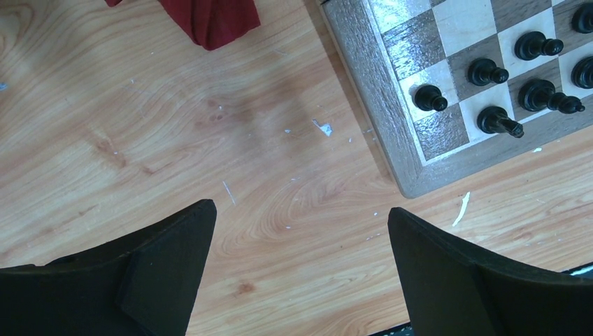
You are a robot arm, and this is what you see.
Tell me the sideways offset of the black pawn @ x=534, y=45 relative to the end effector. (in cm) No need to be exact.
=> For the black pawn @ x=534, y=45: 13 centimeters to the right.
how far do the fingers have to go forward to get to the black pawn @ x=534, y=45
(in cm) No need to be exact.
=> Around 8 centimeters to go.
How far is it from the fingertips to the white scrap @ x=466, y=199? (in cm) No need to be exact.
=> roughly 17 centimeters
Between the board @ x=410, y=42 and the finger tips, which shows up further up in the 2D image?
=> The board @ x=410, y=42 is further up in the 2D image.
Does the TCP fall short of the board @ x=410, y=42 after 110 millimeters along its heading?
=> no
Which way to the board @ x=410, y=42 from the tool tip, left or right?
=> Right, I think.
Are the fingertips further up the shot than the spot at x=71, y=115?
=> No.
